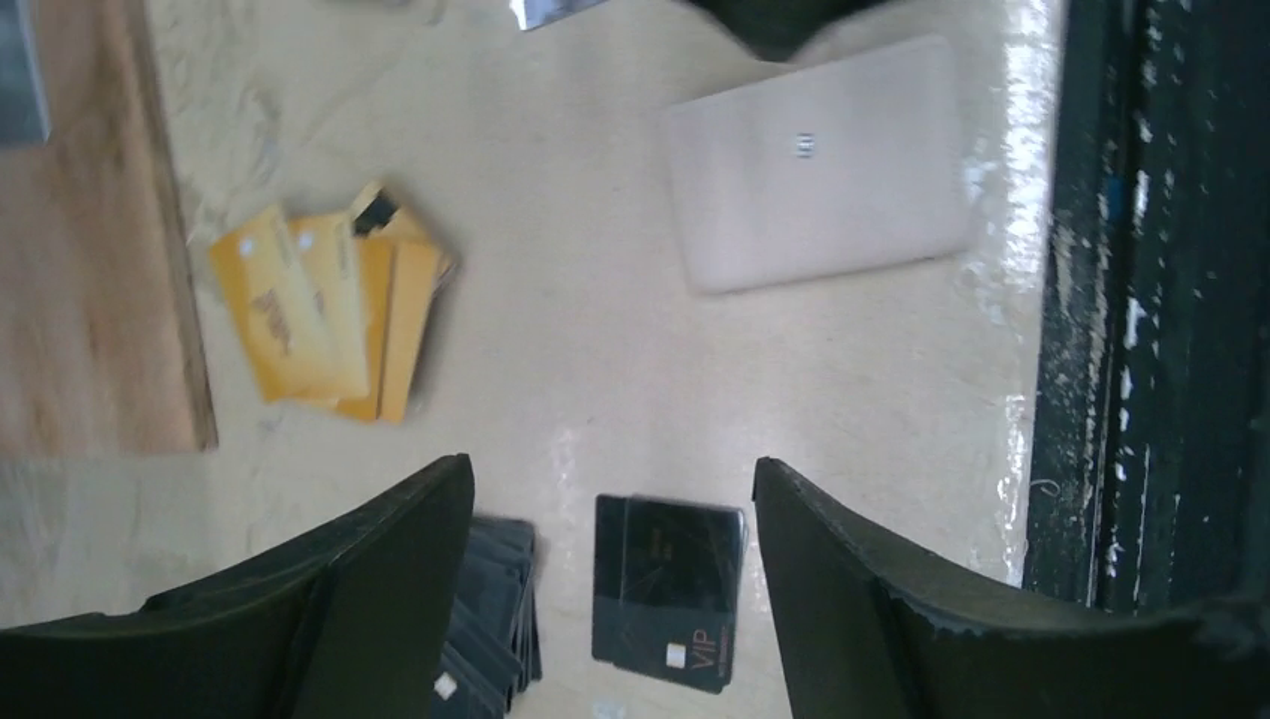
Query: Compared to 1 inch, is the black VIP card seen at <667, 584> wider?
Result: Yes
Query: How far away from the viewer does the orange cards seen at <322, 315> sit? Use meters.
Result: It's roughly 0.301 meters from the lens.
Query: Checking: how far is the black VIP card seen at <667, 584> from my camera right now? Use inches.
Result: About 11.8 inches.
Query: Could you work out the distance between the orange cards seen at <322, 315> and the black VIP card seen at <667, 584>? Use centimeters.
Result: Close to 20.5 centimeters.
